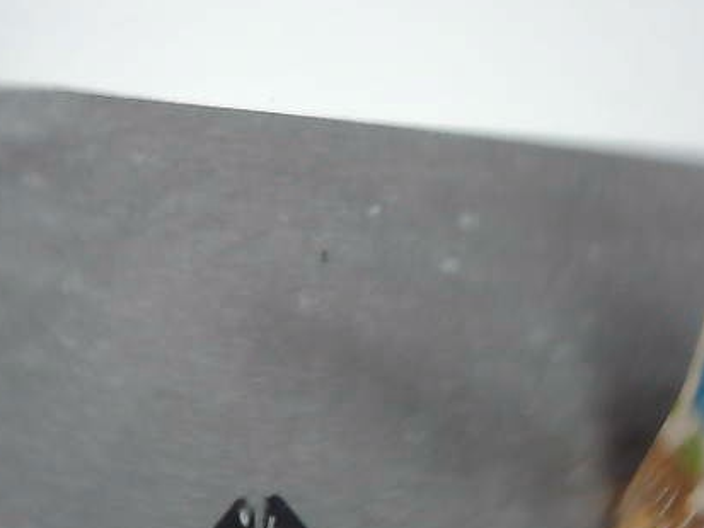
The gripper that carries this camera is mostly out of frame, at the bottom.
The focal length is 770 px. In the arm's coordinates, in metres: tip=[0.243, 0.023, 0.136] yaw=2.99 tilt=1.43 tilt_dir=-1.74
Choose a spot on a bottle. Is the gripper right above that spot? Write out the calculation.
Bottle: at (703, 513)
Where the gripper would land: below the picture
Error right in the picture ≈ 0.148 m
Error up in the picture ≈ 0.095 m
Picture right, in the arm's axes = (cos(yaw), sin(yaw)) = (cos(2.99), sin(2.99)) = (-0.989, 0.151)
Picture up, in the arm's axes = (-sin(yaw), cos(yaw)) = (-0.151, -0.989)
Move = error right × picture right + error up × picture up = 0.148 × (-0.989, 0.151) + 0.095 × (-0.151, -0.989) = (-0.161, -0.072) m
New position = tip + move = (0.243, 0.023) + (-0.161, -0.072) = (0.082, -0.049) m
Distance to move = √((-0.161)² + (-0.072)²) = 0.176 m
Lined up (within 0.02 m)? 0.176 ≥ 0.02, so no
